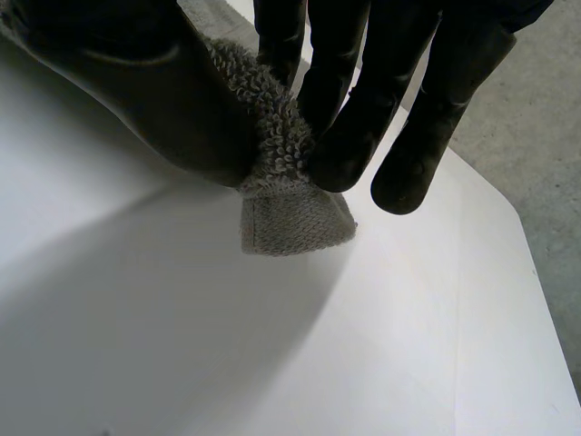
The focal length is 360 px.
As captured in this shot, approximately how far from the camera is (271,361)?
0.471 ft

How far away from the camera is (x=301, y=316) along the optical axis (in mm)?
167

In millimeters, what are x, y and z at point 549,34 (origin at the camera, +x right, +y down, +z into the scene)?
(386, -267, 522)

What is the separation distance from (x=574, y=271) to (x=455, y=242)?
47.0 cm

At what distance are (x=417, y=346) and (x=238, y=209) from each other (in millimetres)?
126

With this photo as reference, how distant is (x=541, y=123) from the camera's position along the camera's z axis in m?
0.569

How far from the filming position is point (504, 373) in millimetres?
238

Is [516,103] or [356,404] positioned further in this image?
[516,103]

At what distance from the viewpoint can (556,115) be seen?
1.827ft

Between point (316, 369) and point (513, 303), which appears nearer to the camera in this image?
point (316, 369)

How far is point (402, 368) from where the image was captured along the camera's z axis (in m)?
0.183

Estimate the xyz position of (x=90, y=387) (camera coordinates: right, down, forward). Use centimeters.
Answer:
(-5.9, 5.2, 10.7)

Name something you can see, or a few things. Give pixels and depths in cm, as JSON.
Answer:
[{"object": "counter", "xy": [137, 345], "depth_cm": 12.1}]

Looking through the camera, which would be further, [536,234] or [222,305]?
[536,234]

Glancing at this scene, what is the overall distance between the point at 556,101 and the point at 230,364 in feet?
2.129

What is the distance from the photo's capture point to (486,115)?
596 millimetres

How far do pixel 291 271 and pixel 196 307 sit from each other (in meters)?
0.057

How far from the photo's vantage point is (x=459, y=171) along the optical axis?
547 mm
